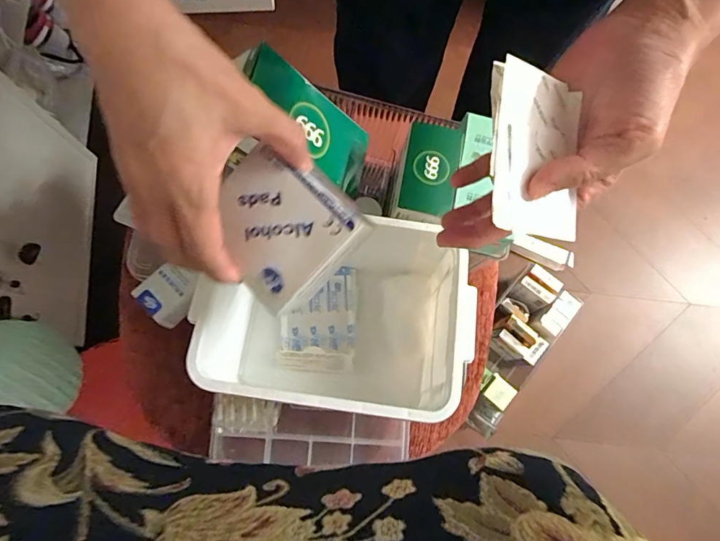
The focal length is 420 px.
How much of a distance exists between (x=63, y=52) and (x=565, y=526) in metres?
1.152

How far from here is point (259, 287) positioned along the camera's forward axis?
26.4 cm

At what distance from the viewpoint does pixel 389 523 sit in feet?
0.769

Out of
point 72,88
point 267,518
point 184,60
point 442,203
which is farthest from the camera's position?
point 72,88

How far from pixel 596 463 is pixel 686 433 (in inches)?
10.47

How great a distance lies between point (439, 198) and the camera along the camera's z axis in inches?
15.49

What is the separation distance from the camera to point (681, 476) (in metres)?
0.952

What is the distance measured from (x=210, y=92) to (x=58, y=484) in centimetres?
23.5

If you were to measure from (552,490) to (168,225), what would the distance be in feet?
0.865

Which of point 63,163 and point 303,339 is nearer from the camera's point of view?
point 303,339

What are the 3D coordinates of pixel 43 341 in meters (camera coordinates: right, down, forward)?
(-0.369, 0.083, 0.490)

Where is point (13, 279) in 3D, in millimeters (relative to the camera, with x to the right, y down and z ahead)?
(-522, 13, 634)

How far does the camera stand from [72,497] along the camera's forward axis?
23.6cm

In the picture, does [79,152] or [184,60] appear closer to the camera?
[184,60]

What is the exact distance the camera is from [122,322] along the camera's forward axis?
50.4 cm

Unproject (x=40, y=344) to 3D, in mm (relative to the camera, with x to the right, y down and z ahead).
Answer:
(-371, 86, 487)

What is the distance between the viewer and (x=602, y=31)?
0.811 ft

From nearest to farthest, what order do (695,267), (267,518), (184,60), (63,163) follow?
(184,60) < (267,518) < (63,163) < (695,267)

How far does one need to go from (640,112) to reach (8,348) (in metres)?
0.614

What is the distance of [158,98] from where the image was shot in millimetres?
197

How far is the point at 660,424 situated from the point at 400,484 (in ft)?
3.339

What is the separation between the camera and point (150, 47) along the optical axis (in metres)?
0.190
